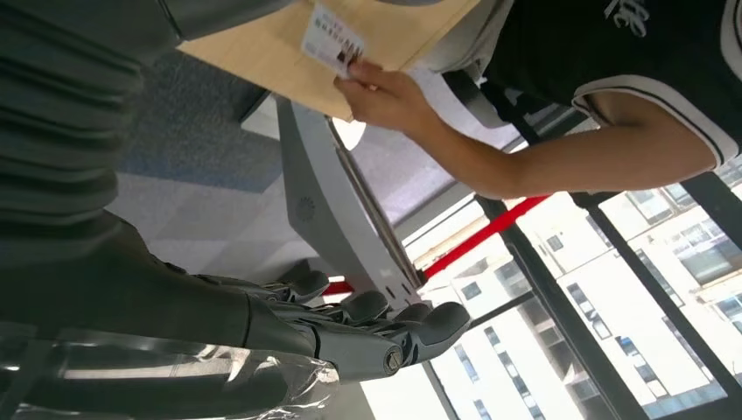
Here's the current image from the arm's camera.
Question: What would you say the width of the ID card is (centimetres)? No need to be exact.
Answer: ~6 centimeters.

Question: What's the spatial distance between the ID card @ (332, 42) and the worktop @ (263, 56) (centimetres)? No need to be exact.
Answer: ~9 centimeters.

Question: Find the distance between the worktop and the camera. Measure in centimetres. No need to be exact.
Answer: ~44 centimeters.

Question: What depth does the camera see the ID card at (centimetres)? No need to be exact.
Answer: ~47 centimeters.

